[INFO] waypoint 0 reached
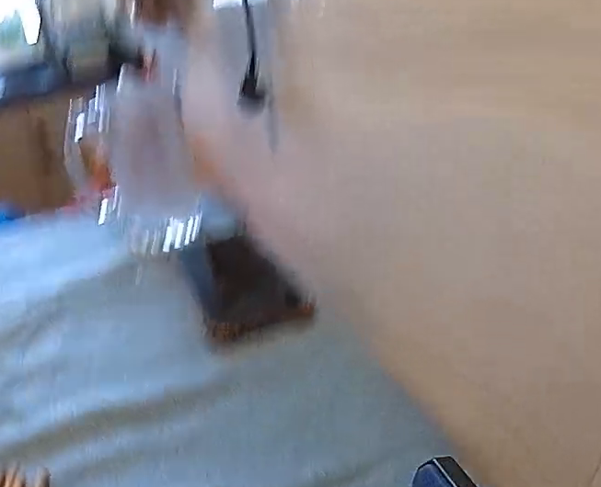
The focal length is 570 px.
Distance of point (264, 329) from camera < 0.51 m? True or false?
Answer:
true
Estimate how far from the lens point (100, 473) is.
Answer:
approx. 0.272 m
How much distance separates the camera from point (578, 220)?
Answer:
approx. 0.338 m
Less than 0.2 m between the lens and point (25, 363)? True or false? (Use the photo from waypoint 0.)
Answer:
false
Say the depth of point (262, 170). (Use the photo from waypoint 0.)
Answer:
approx. 0.838 m
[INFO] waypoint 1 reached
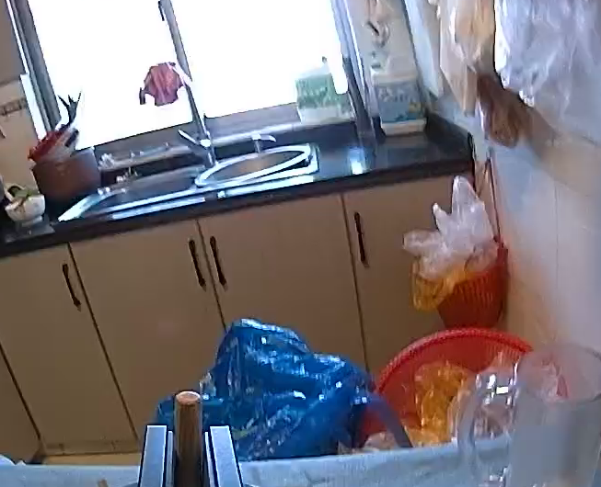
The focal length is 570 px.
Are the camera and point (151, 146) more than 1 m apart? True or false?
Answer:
true
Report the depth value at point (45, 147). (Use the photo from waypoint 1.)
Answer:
approx. 1.667 m
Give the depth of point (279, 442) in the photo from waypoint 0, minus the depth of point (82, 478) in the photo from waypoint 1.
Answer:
-0.257 m
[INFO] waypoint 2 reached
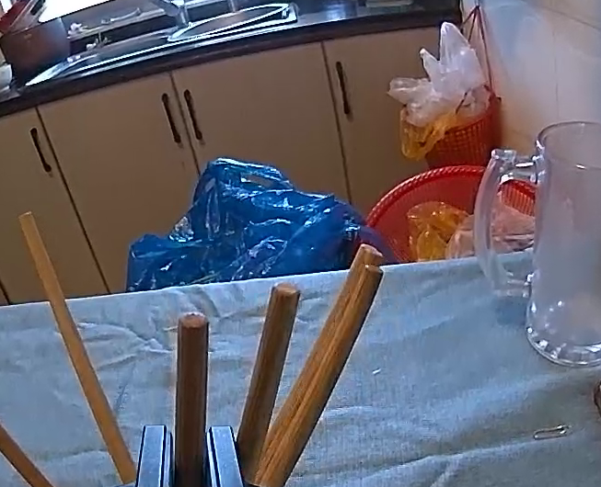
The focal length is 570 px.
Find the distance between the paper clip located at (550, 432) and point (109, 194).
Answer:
approx. 1.323 m
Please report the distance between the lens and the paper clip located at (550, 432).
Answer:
approx. 0.321 m
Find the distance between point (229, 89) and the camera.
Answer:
approx. 1.306 m
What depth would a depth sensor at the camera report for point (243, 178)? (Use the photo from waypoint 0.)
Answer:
approx. 0.926 m
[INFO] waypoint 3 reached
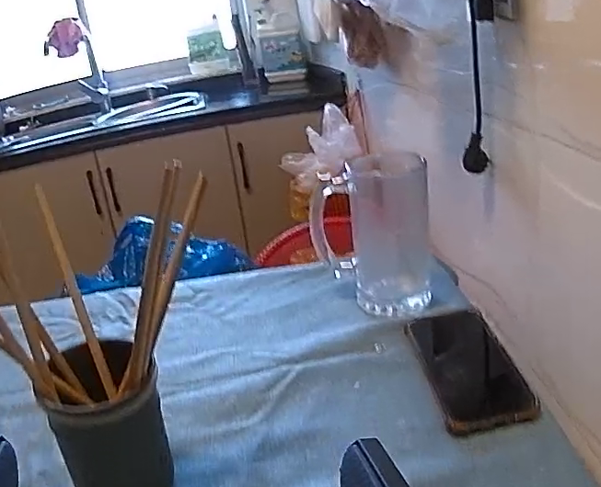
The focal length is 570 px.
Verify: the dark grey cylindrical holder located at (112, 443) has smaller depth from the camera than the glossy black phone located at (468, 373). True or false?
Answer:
true
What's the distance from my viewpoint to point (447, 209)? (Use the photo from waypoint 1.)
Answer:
approx. 1.375 m
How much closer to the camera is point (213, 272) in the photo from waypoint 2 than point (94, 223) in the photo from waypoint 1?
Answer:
0.606 m
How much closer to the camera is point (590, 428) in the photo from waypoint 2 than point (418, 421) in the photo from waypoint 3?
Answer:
0.100 m
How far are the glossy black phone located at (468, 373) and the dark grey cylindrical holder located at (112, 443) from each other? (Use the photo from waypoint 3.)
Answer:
approx. 0.292 m
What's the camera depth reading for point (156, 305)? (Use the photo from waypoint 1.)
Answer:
approx. 1.477 m
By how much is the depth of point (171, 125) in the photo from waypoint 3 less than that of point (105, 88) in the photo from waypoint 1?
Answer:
0.452 m
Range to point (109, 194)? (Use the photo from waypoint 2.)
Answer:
approx. 1.437 m
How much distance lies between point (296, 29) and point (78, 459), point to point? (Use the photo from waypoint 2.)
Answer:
approx. 1.111 m
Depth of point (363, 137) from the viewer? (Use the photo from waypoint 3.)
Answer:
approx. 1.374 m
